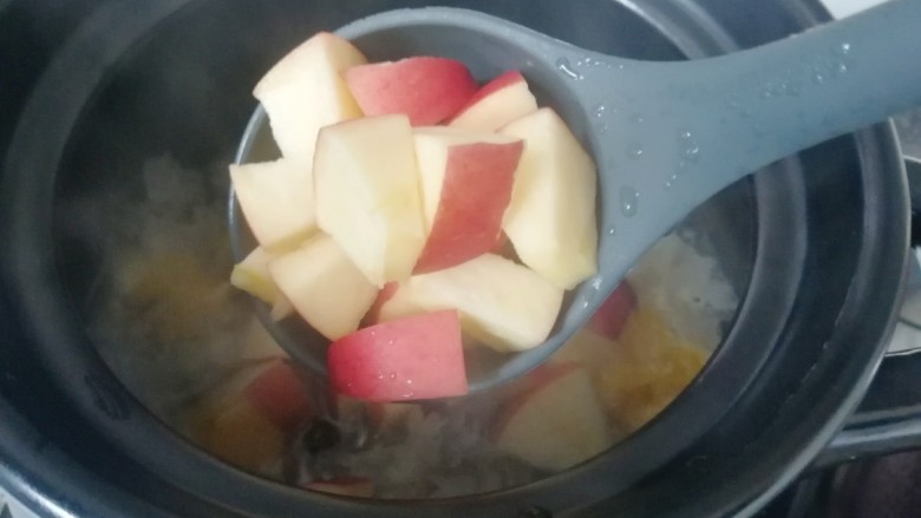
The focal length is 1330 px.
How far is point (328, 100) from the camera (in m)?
0.34
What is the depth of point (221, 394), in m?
0.34
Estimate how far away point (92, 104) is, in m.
0.33
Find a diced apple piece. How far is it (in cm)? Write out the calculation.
Pixel: (553, 202)
Edges: (541, 110), (564, 287)
Size in pixels = √((564 - 541)² + (287 - 110)²) = 178 px
Actual size ≈ 4.3 cm
Distance from the camera = focal length × actual size / size in pixels = 1330 × 4.3 / 178 = 32.1 cm
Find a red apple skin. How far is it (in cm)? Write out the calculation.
Pixel: (400, 360)
Edges: (328, 369), (463, 352)
Size in pixels = √((463 - 328)² + (369 - 352)²) = 136 px
Actual size ≈ 3.2 cm
Distance from the camera = focal length × actual size / size in pixels = 1330 × 3.2 / 136 = 31.3 cm
